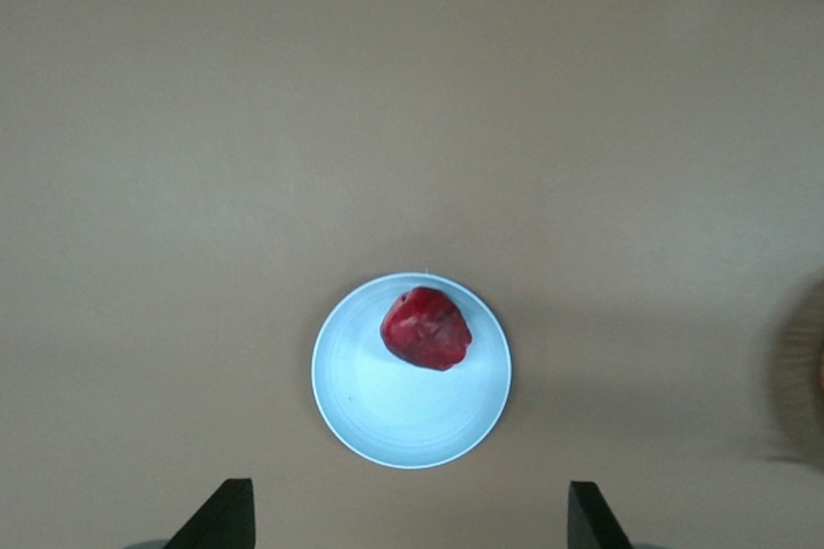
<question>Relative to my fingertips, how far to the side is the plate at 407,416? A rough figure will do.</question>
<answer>Left by 29 mm</answer>
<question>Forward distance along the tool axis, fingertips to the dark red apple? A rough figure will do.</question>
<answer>Approximately 317 mm</answer>
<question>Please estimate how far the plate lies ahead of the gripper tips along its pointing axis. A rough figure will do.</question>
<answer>Approximately 388 mm</answer>
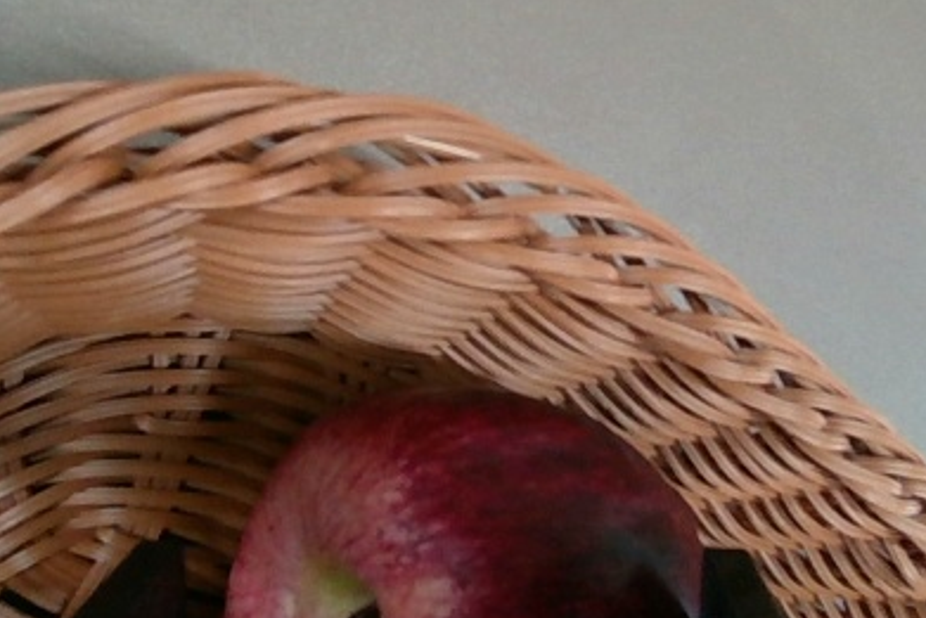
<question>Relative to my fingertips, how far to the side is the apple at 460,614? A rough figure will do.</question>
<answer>Right by 5 mm</answer>
